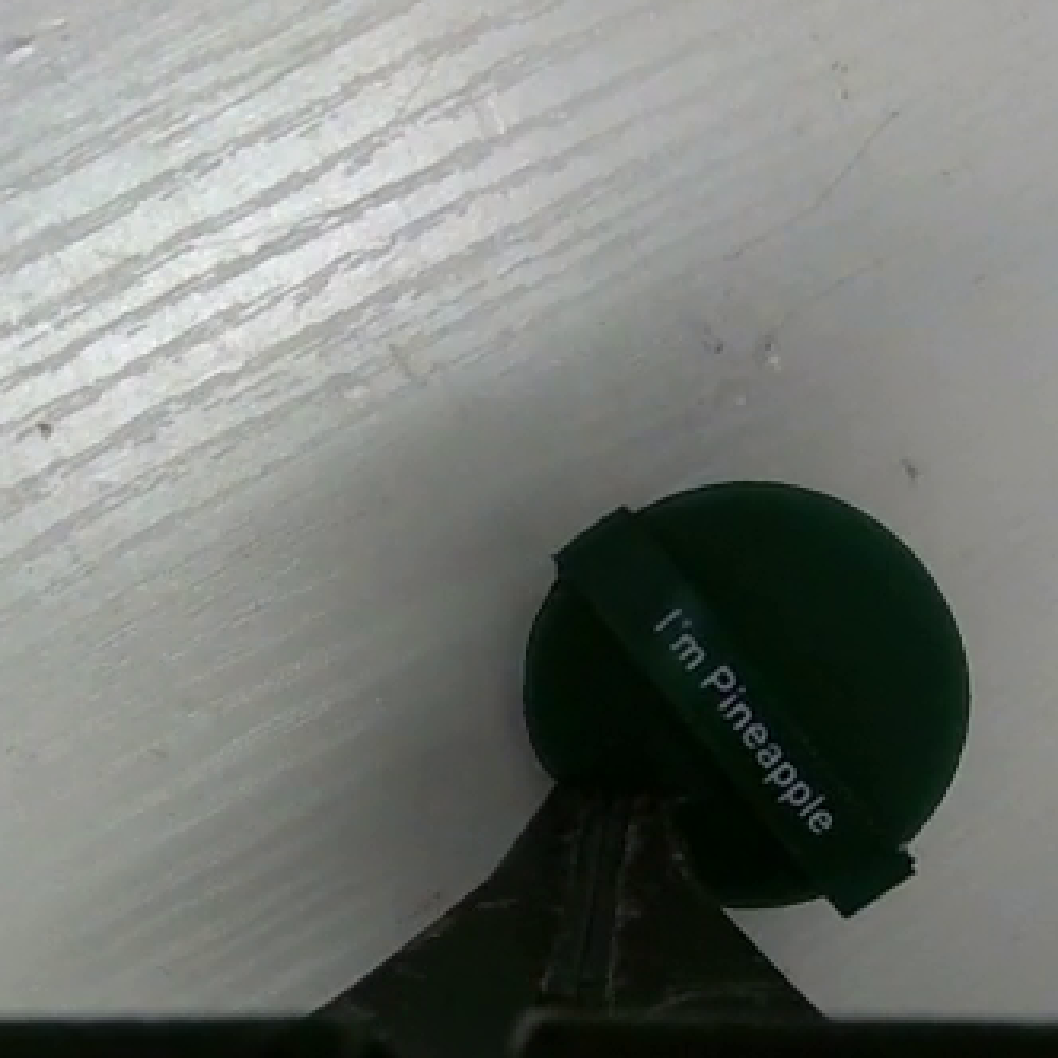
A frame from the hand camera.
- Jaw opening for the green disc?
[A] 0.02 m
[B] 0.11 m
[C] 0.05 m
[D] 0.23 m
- C
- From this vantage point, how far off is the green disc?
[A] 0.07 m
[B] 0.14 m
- B
